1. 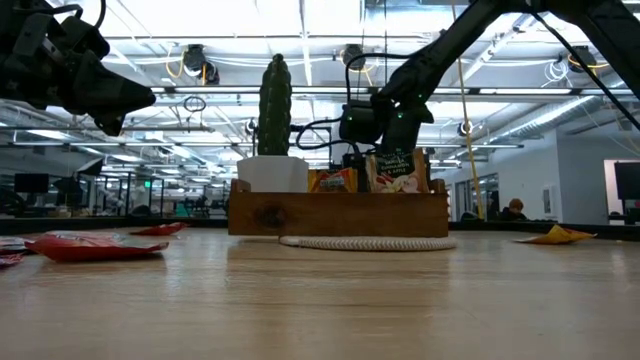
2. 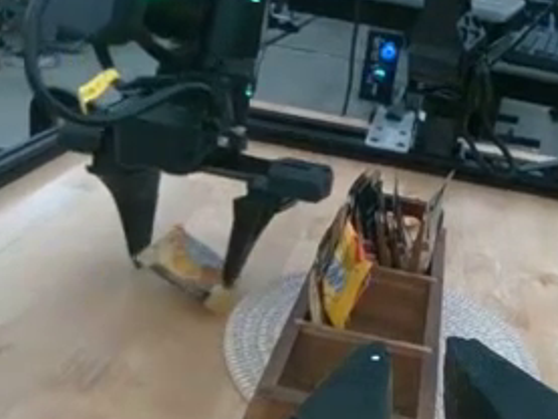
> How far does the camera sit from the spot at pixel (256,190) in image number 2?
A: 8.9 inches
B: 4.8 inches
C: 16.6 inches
C
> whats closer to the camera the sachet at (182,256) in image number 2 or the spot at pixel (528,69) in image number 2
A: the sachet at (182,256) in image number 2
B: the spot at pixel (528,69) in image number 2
A
